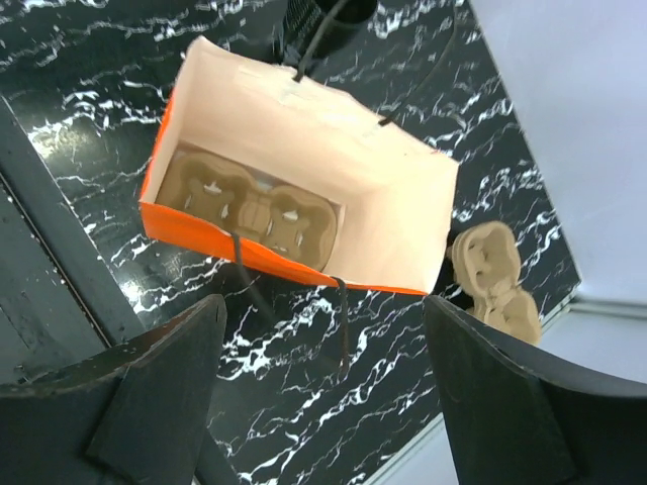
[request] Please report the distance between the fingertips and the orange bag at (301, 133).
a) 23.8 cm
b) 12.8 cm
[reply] a) 23.8 cm
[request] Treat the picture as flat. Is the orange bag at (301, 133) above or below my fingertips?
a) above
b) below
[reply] a) above
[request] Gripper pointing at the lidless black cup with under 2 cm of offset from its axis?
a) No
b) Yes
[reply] a) No
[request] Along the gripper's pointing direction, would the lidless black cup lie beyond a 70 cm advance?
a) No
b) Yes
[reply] a) No
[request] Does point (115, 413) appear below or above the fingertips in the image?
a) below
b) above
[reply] a) below
